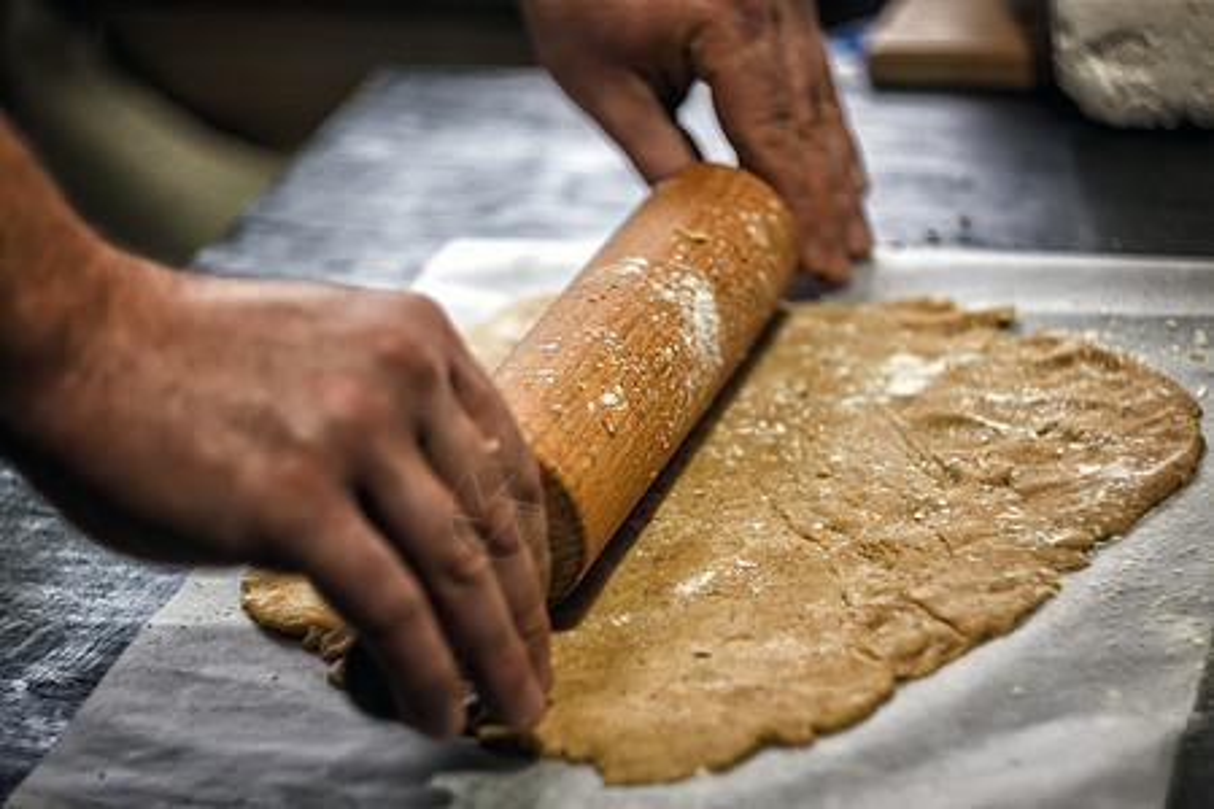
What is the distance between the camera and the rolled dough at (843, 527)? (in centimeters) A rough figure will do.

66 centimeters

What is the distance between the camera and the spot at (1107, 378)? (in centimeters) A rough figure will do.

72 centimeters

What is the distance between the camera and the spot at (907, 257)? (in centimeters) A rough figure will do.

85 centimeters

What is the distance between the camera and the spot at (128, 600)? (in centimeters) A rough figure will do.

67 centimeters

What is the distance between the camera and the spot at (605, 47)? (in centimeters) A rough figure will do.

79 centimeters

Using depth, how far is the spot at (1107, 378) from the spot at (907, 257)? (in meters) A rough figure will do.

0.15 meters

